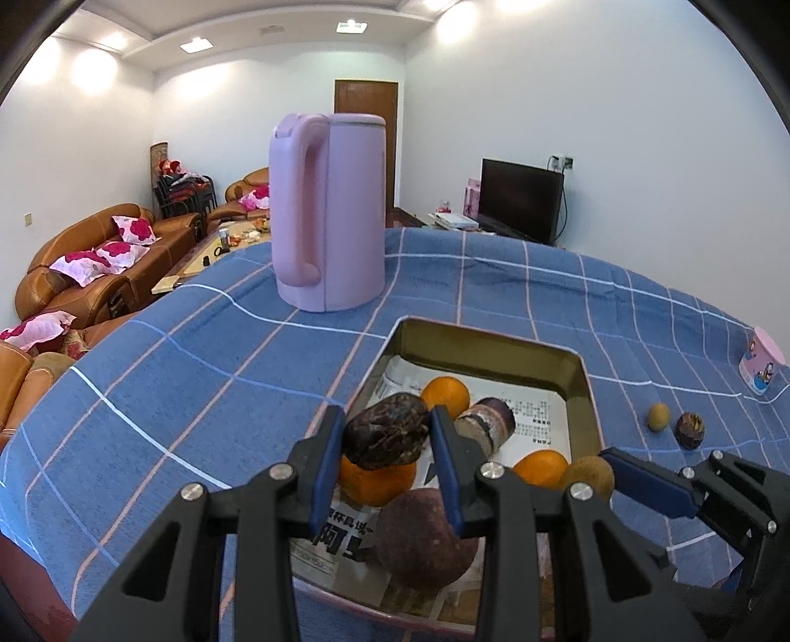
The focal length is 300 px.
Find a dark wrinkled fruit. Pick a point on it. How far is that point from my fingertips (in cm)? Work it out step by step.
Where the fingertips would meet: pixel (385, 416), depth ≈ 13.1 cm
Dark wrinkled fruit: pixel (388, 433), depth ≈ 10.2 cm
Forward = object depth - fingertip depth = 10.2 - 13.1 = -2.9 cm
Right of the fingertips ≈ 0.1 cm
Down from the fingertips ≈ -0.1 cm
Straight-line distance = √(forward² + right² + down²) = √((-2.9)² + 0.1² + (-0.1)²) = 2.9 cm
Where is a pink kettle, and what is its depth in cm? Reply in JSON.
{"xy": [327, 163], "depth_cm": 24.4}
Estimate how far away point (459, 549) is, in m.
0.097
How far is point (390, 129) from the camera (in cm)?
352.6
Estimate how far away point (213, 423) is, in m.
0.190
